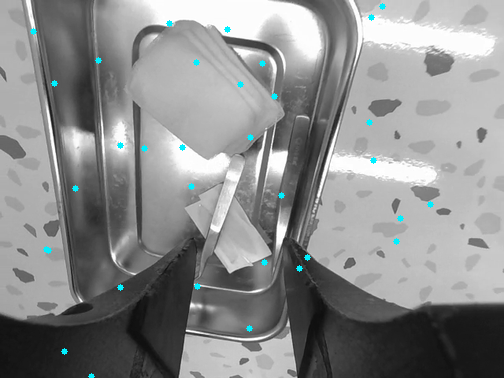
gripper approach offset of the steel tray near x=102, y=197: 72 mm.
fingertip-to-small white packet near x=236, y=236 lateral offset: Left 7 mm.
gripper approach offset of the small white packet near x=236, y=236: 53 mm.
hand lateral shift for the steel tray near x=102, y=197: Left 109 mm.
